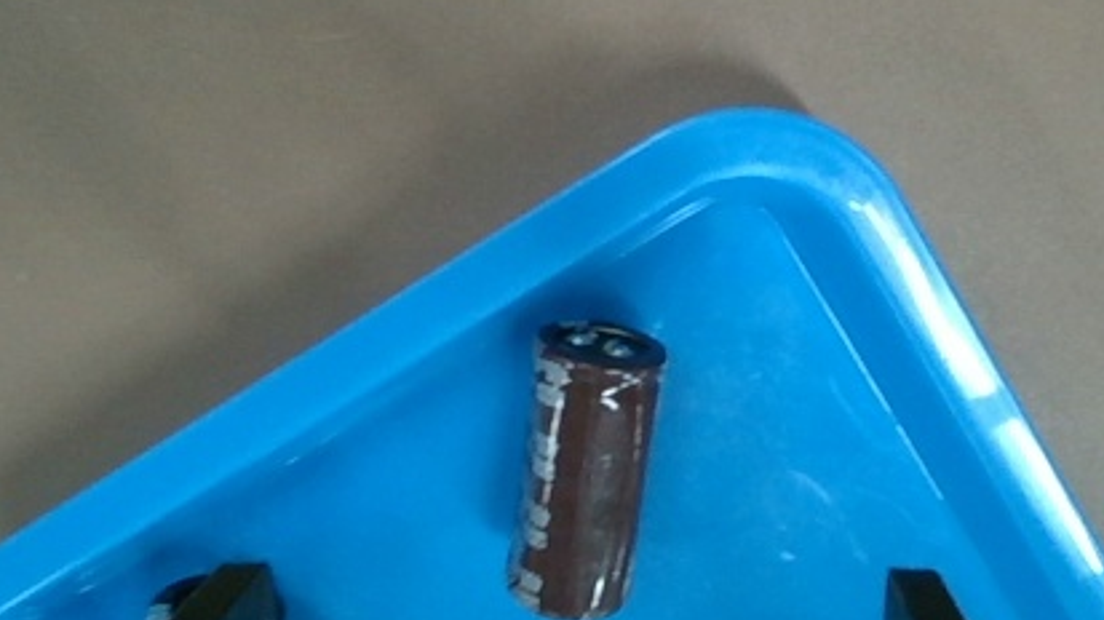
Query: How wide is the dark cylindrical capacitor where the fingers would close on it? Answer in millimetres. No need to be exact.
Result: approx. 24 mm
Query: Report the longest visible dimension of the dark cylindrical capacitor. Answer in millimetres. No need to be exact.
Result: approx. 64 mm
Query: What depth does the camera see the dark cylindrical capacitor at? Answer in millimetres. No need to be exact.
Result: approx. 214 mm
